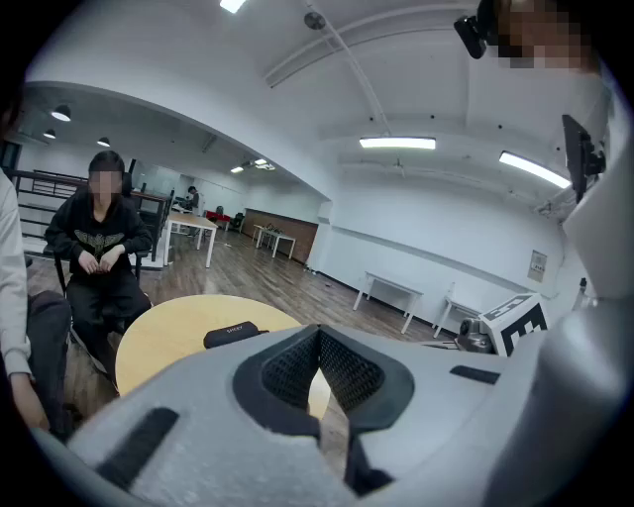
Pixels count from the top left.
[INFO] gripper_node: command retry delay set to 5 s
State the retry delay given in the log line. The retry delay is 5 s.
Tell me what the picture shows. A grey gripper with black textured jaws reaches toward a round light-wood table holding a dark case, with people seated at the left and white tables farther back in a room with a wood-look floor.
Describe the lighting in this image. The room is lit by bright overhead tube lights and other ceiling lamps, with dark vignetting around the corners of the frame.
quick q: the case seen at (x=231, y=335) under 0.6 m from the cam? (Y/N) Y
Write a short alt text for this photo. A wide-angle view past a robot gripper shows a round wooden table, a seated person in black and a large white room.
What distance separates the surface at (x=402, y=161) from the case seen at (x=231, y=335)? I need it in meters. approximately 4.04 m
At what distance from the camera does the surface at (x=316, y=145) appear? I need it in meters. approximately 3.12 m
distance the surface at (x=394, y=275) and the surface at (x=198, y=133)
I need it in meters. approximately 7.22 m
